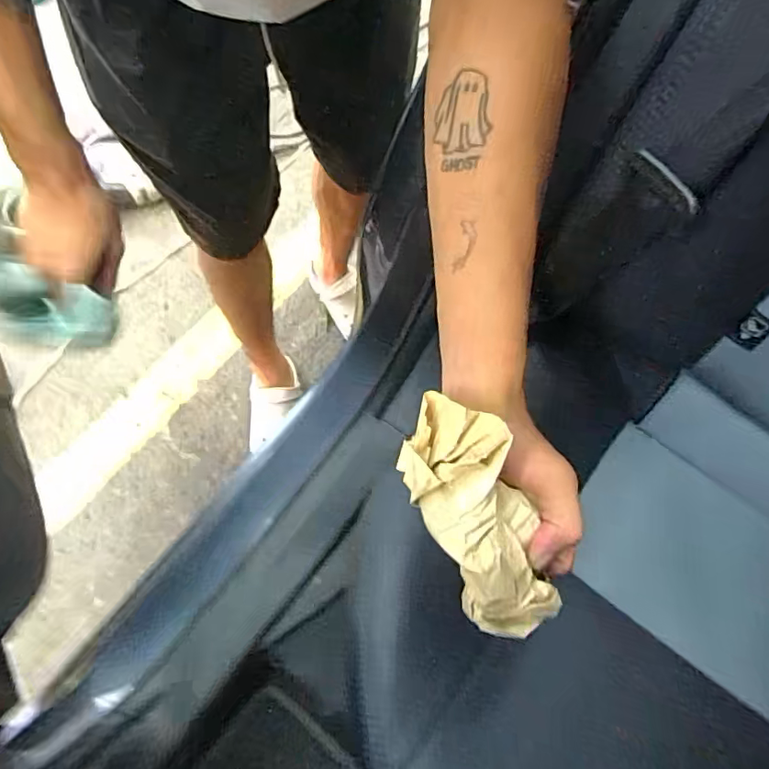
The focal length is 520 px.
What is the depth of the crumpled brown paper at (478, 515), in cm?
27.6
